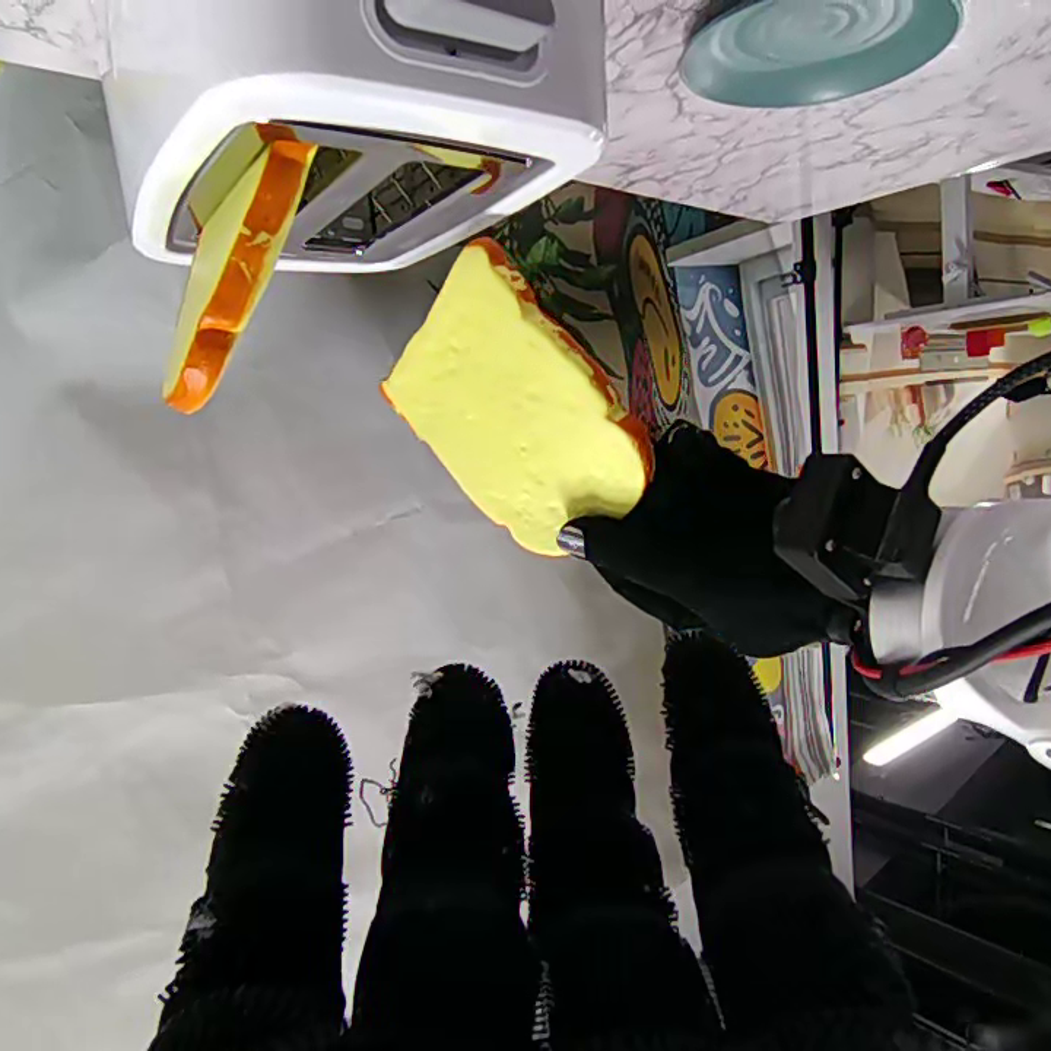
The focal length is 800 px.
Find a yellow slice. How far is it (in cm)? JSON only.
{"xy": [498, 391], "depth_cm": 35.8}
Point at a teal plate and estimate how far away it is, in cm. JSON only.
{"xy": [784, 53], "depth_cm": 56.2}
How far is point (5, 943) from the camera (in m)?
0.680
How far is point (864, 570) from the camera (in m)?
0.278
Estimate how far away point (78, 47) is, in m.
0.487
